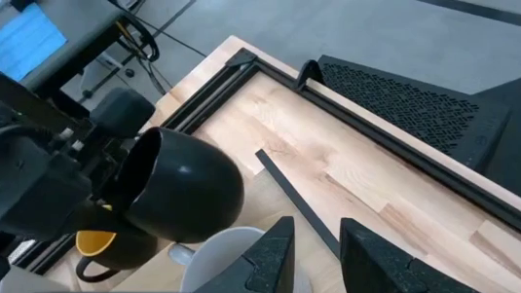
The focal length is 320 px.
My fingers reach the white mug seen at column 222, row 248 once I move seven centimetres to the left, ten centimetres down and fifteen centimetres forward.
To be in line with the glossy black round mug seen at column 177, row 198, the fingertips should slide ten centimetres to the left.
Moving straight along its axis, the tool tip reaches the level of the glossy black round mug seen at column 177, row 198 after fifteen centimetres.
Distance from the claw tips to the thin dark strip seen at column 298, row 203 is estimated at twenty-three centimetres.
